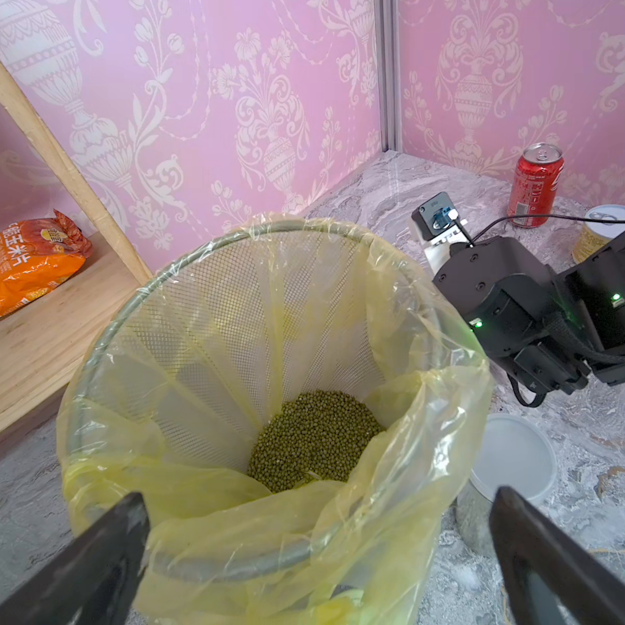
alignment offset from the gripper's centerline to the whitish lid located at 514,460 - 13 centimetres to the right, then 10 centimetres down
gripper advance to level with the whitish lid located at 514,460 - 10 centimetres
